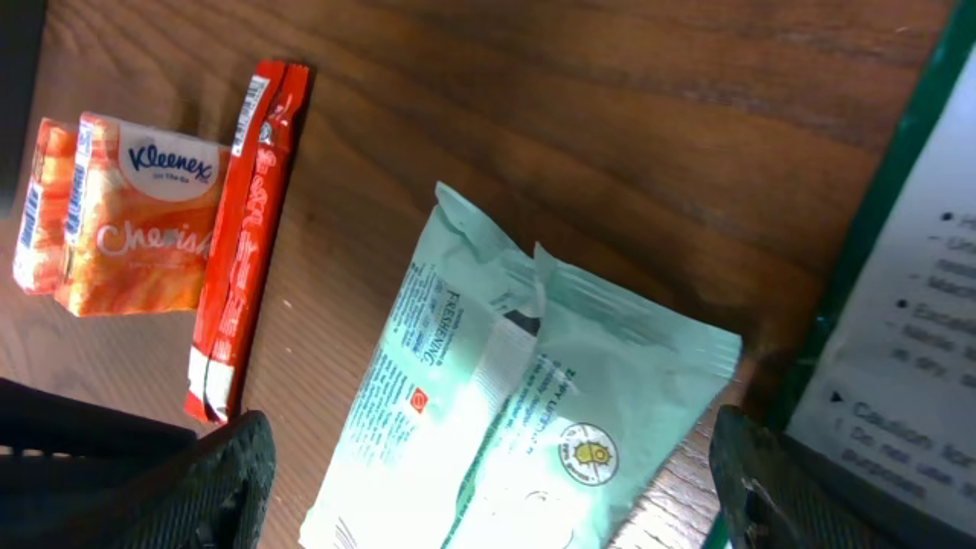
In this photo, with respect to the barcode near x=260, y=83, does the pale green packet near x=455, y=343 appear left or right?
right
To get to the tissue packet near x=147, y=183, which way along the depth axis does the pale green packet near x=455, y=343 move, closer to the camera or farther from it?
farther
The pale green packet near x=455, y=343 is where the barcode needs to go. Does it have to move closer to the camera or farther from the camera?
closer
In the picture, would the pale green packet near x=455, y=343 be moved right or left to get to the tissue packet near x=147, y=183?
left
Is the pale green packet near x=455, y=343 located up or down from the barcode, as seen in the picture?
down
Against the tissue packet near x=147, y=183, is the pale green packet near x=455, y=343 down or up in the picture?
down
